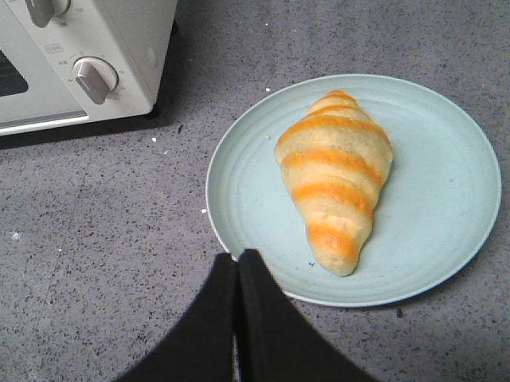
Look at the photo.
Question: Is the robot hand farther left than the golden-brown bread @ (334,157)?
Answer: Yes.

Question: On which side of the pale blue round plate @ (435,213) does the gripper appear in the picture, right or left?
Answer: left

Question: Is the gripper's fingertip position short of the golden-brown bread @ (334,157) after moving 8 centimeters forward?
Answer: Yes.

